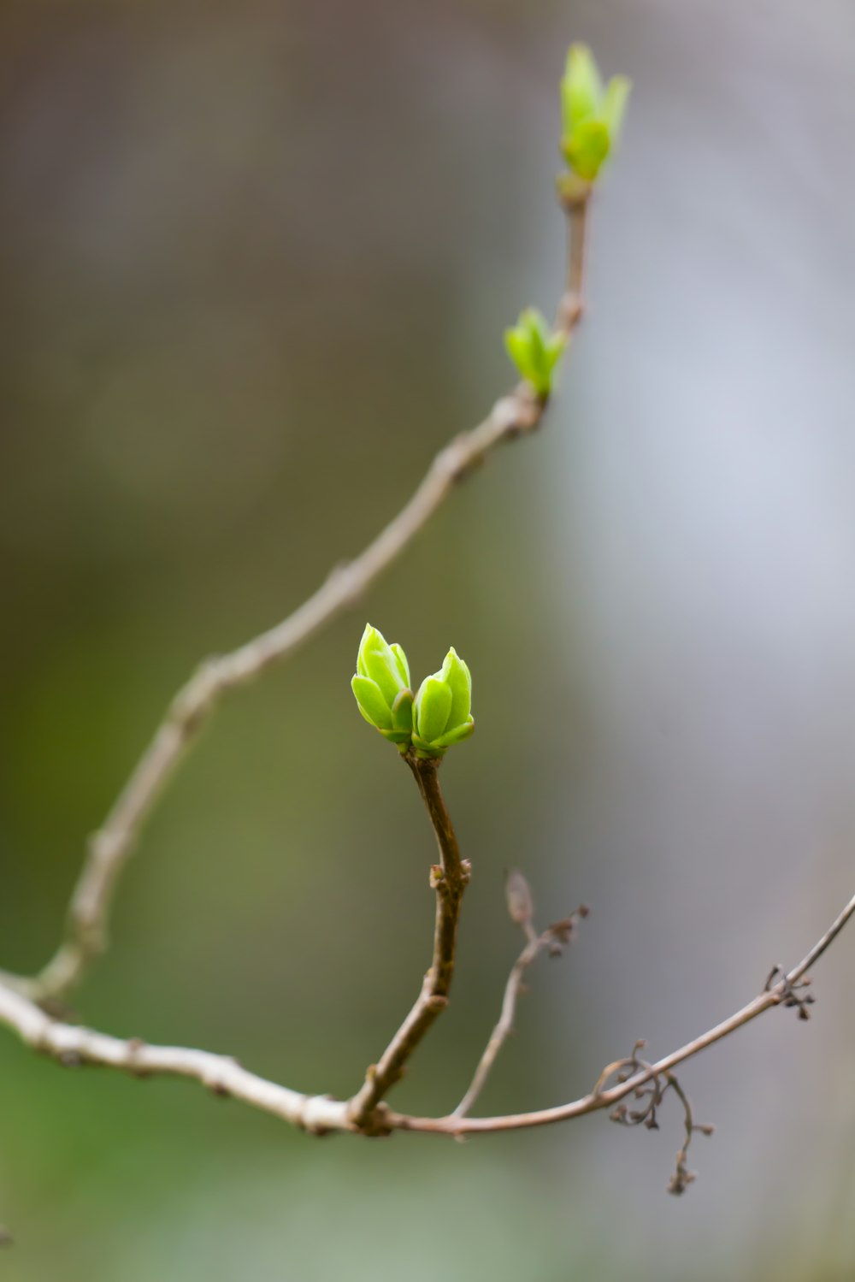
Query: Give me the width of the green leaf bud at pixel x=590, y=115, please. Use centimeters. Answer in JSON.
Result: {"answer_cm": 0.8}
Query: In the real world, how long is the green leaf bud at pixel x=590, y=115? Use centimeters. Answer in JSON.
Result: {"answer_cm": 1.7}
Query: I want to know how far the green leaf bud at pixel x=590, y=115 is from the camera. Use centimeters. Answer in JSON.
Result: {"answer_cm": 19.1}
